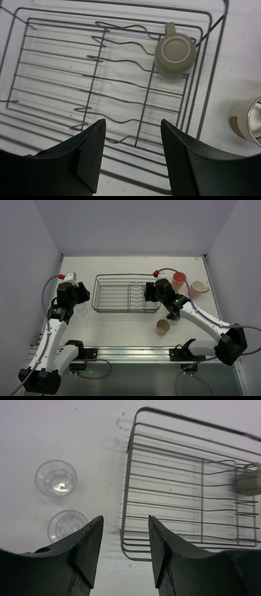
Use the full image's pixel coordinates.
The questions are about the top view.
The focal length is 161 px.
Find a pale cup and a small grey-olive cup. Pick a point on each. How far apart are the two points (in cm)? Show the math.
Pale cup: at (244, 120), depth: about 20.3 cm
Small grey-olive cup: at (176, 51), depth: about 22.0 cm
Difference across the image: about 12.6 cm
Depth difference = 22.0 - 20.3 = 1.7 cm
Total distance = sqrt(difference across the image^2 + depth difference^2) = sqrt(12.6^2 + 1.7^2) = 12.7 cm
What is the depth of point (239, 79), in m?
0.269
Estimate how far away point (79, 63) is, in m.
0.337
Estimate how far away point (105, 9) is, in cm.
33.1
